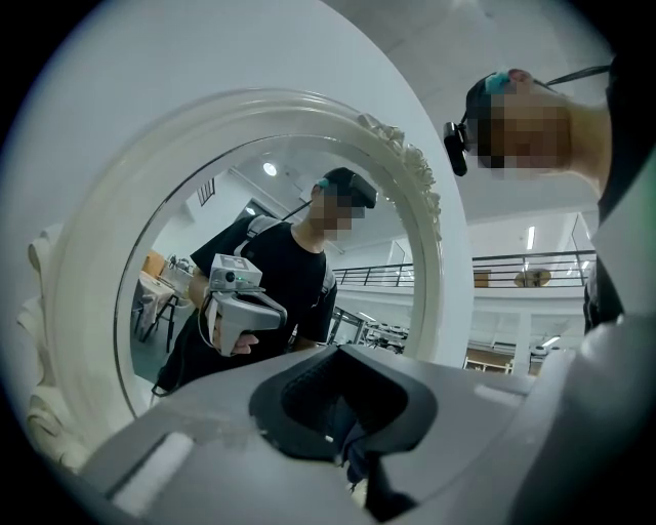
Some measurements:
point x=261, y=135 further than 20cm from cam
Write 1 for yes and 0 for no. 0
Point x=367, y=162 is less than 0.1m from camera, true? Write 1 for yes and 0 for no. 0
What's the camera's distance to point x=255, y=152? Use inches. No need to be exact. 5
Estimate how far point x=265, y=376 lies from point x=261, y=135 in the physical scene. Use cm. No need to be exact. 20
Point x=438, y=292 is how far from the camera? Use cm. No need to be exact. 31
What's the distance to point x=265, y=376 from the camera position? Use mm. 63
